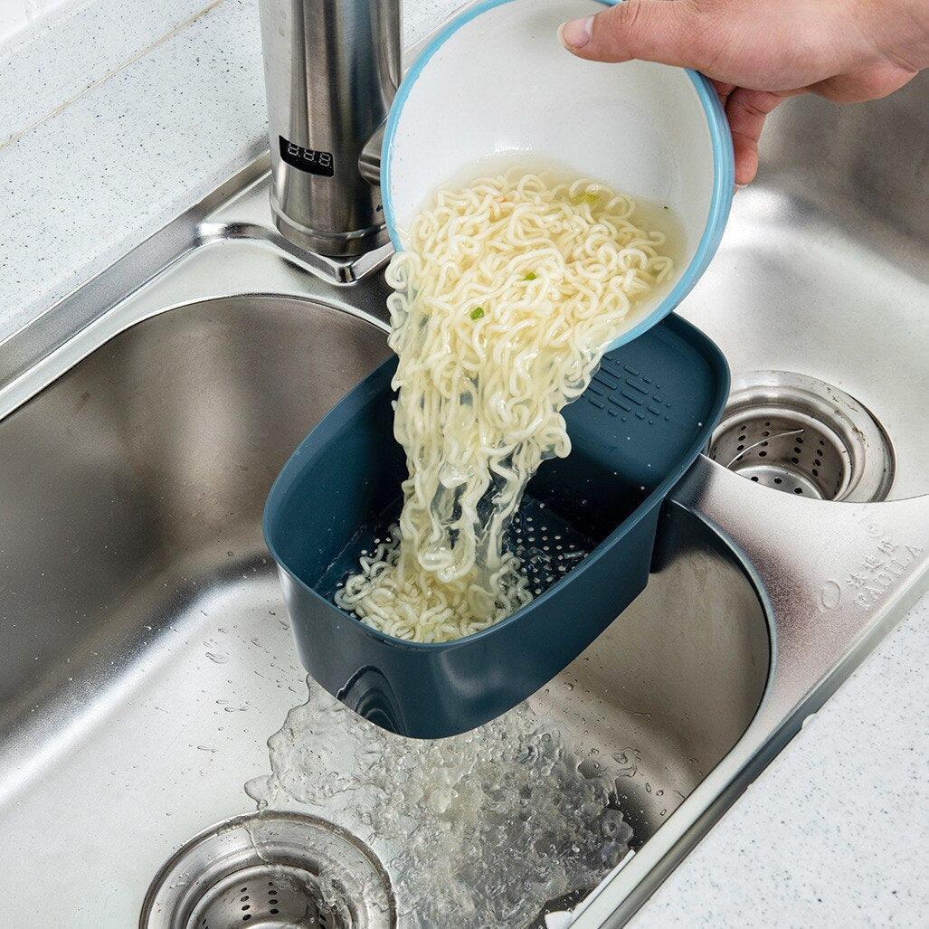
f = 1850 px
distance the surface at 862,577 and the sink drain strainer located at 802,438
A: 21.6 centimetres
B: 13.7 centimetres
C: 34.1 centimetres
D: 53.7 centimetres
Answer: A
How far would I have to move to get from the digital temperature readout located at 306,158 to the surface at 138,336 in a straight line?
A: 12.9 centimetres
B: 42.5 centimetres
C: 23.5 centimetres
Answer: A
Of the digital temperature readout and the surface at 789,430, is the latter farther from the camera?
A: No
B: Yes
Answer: B
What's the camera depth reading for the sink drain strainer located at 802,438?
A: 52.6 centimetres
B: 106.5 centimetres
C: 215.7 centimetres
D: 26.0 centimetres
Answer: B
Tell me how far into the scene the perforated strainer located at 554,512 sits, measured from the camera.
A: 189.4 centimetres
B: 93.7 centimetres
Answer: B
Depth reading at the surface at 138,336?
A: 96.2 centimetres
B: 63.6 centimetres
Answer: A
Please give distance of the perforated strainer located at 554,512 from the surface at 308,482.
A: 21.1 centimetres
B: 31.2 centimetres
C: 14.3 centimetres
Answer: C
